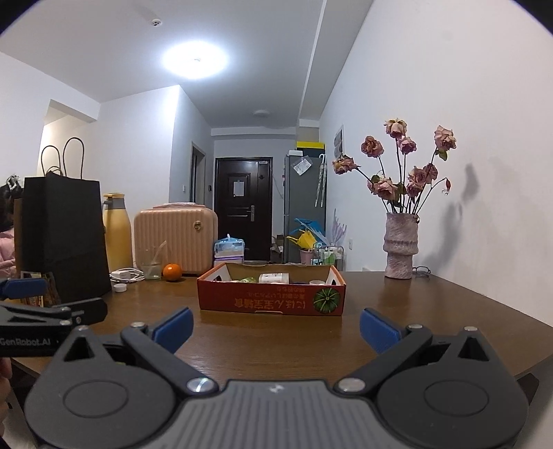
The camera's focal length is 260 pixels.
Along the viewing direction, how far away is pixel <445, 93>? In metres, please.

0.728 metres.

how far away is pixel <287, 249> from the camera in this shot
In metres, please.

3.610 metres.

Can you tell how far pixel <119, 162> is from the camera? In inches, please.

111.9 inches.

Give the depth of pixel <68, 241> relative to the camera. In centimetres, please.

45.7 centimetres.

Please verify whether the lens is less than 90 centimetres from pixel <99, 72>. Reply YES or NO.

NO.

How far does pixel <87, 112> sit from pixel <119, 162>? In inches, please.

41.0 inches.

